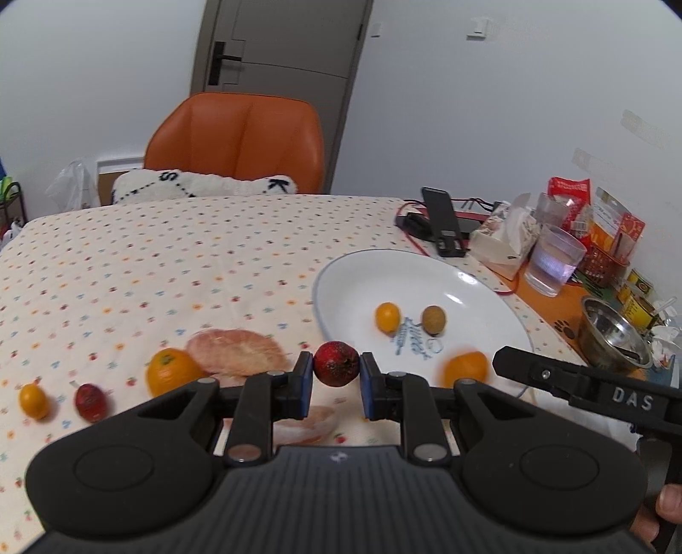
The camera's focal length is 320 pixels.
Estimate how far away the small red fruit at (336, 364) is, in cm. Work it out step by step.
Physical size ≈ 2.2 cm
Edges: (336, 341), (336, 386)
Apparent size = 386 - 341 = 45 px
Distance from the camera = focal length · physical size / apparent size = 320 · 2.2 / 45 = 15.6 cm
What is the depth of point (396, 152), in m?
1.356
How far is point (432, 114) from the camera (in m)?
1.117
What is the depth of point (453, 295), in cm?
33.2
